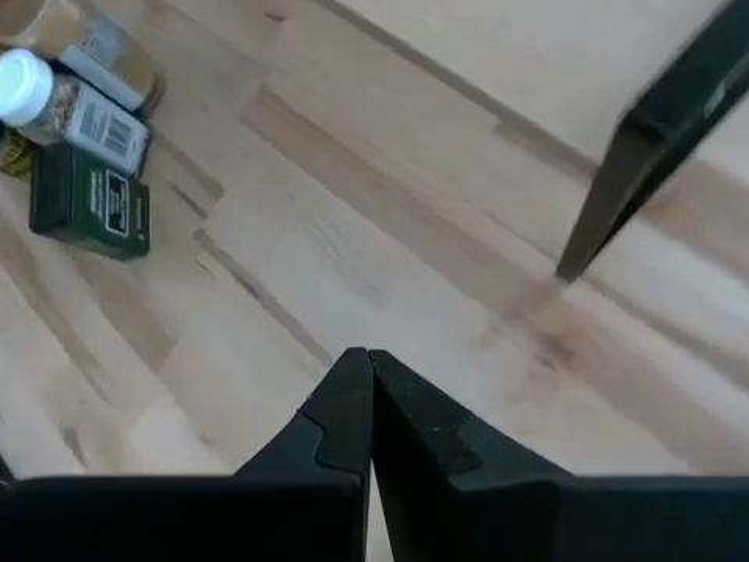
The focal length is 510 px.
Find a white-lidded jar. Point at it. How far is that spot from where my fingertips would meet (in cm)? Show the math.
Where the fingertips would meet: at (370, 370), depth ~ 10.9 cm
White-lidded jar: at (39, 100), depth ~ 30.5 cm
Ahead = object depth - fingertip depth = 30.5 - 10.9 = 19.6 cm
Right of the fingertips ~ -18.2 cm
Down from the fingertips ~ -13.0 cm
Total distance = sqrt(ahead**2 + right**2 + down**2) = sqrt(19.6**2 + (-18.2)**2 + (-13.0)**2) = 29.7 cm
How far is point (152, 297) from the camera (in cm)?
36.9
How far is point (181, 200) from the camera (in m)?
0.38
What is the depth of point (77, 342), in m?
0.39
